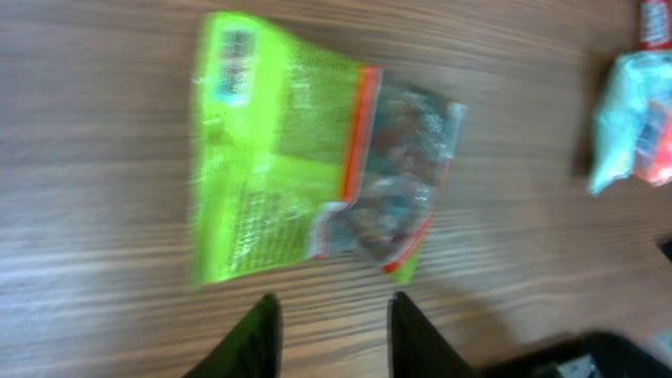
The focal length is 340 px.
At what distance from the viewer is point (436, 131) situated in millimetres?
219

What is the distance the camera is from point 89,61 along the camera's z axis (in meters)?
0.162

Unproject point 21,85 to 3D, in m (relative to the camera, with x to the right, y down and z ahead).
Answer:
(-0.145, -0.048, 0.156)

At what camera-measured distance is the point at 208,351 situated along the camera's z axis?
9.80 inches

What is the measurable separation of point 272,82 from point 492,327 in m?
0.366

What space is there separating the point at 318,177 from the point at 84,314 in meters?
0.166

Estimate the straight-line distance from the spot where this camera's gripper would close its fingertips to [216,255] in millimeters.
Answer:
98

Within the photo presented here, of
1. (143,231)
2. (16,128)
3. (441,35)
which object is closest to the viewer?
(16,128)

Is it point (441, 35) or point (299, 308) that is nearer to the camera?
point (441, 35)

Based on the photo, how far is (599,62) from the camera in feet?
0.961

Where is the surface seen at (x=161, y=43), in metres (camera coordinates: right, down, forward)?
(-0.088, -0.074, 0.170)

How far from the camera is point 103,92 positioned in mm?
168

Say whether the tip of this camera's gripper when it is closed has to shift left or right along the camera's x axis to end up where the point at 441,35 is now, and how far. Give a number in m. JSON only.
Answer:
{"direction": "right", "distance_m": 0.071}

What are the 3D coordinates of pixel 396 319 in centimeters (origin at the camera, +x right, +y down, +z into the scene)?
(1.4, 3.2, 8.3)

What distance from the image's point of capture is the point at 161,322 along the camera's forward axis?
226mm

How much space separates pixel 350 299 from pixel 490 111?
189 millimetres

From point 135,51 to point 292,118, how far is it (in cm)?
8.3

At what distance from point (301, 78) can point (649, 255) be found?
0.562 metres

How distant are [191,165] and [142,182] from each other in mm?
28

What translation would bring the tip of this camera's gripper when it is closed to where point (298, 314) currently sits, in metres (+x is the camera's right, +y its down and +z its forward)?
(-0.029, 0.065, 0.173)

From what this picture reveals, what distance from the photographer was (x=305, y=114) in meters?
0.178

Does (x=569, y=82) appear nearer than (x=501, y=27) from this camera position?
No

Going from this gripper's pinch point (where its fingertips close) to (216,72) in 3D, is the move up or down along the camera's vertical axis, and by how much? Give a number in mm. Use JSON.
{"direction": "up", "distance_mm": 86}

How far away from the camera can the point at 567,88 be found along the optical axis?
290mm

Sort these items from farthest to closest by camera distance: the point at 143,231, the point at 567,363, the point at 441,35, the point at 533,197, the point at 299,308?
the point at 567,363 → the point at 533,197 → the point at 299,308 → the point at 441,35 → the point at 143,231

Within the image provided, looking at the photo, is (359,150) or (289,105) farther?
(359,150)

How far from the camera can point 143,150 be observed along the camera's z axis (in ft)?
0.605
